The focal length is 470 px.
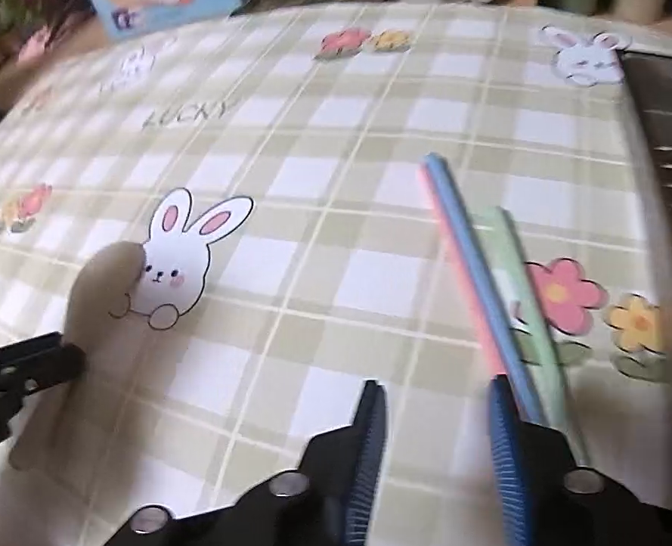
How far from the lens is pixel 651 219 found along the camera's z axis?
6.88 inches

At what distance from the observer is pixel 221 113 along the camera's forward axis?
13.22 inches

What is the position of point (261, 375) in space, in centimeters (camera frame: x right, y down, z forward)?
(-3.4, 4.4, 20.2)

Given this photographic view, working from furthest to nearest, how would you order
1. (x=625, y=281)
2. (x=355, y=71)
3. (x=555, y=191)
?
(x=355, y=71), (x=555, y=191), (x=625, y=281)

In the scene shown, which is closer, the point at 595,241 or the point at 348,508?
the point at 348,508

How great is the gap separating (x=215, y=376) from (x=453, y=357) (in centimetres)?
10.7

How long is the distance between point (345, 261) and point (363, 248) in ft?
0.036

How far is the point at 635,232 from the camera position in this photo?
0.192 metres

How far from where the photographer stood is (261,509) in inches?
2.90

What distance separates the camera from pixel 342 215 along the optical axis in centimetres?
24.3

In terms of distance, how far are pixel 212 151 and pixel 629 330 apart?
27.3 cm

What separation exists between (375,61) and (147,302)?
0.233 m

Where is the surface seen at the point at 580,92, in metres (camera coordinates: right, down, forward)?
(0.155, -0.121, 0.260)

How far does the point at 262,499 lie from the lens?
0.076 m

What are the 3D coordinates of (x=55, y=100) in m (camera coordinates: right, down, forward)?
(-0.372, -0.216, 0.494)

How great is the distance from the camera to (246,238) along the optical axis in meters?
0.251

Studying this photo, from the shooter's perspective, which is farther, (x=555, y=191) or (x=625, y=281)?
(x=555, y=191)

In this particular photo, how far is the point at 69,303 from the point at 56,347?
2.7cm

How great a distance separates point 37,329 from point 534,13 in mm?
450

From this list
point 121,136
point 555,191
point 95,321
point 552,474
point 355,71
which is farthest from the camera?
point 121,136

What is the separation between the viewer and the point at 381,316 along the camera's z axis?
20.2cm

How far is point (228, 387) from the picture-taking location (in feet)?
0.664

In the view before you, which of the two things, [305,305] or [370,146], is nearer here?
[305,305]
